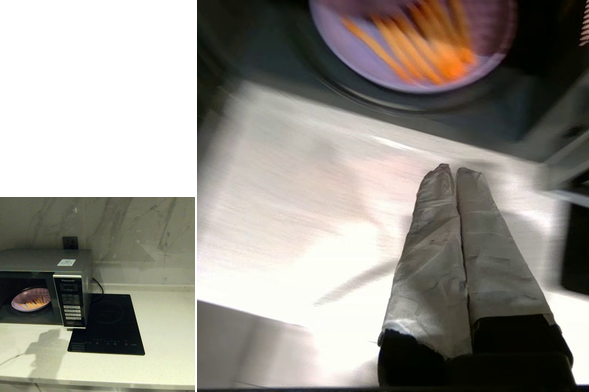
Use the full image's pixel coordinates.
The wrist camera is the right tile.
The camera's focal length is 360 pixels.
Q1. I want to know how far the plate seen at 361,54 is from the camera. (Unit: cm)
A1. 36.5

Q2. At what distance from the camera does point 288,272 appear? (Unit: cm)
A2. 38.5

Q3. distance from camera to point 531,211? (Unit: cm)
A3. 40.1

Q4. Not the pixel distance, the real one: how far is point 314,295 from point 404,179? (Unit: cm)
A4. 16.0

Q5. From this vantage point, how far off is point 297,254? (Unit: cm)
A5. 38.9

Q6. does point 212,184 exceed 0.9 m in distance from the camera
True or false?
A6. false

